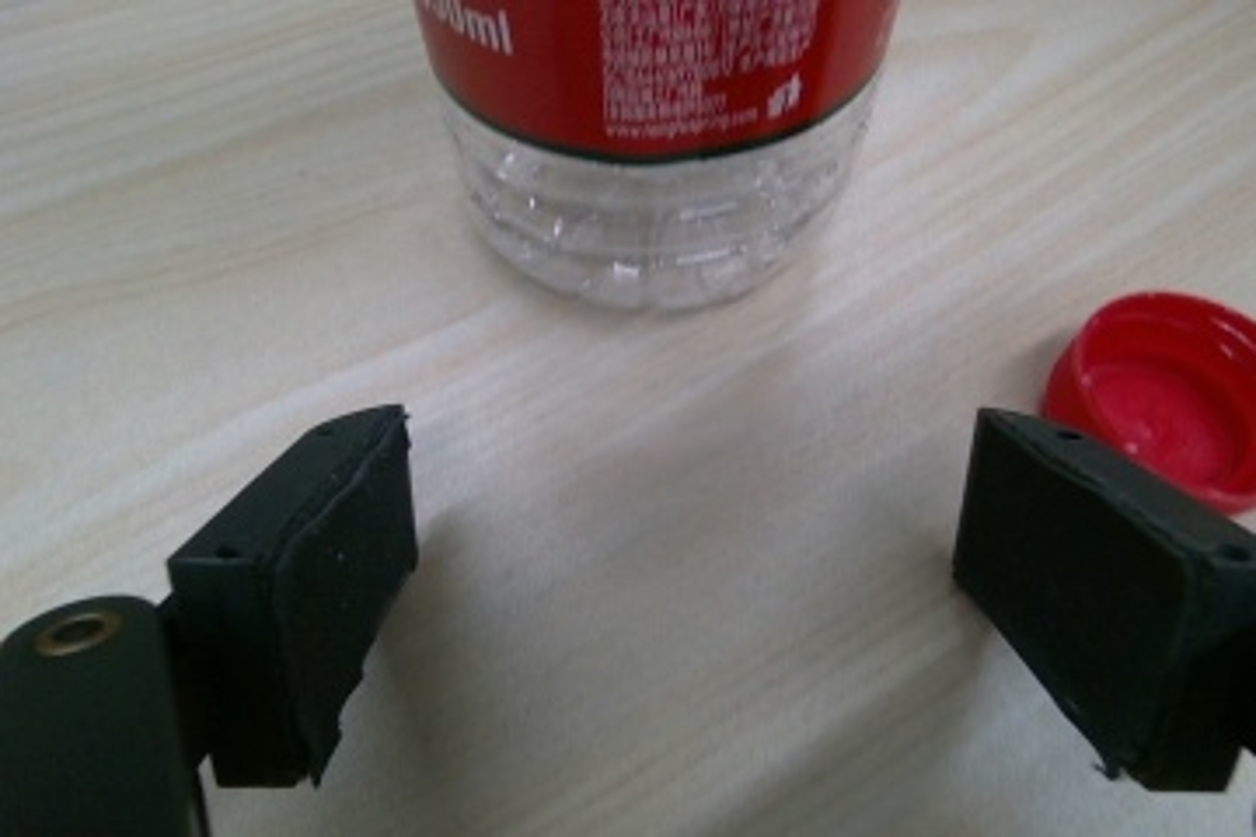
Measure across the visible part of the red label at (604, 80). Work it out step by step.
Real size ≈ 5.2 cm
Edges: (441, 80), (870, 80)
Size in pixels = 870 - 441 = 429 px
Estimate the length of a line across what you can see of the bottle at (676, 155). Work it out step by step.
Real size ≈ 5.4 cm
Edges: (458, 155), (853, 155)
Size in pixels = 853 - 458 = 395 px
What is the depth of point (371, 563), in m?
0.08
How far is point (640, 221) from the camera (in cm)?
9.7
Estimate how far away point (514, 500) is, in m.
0.11
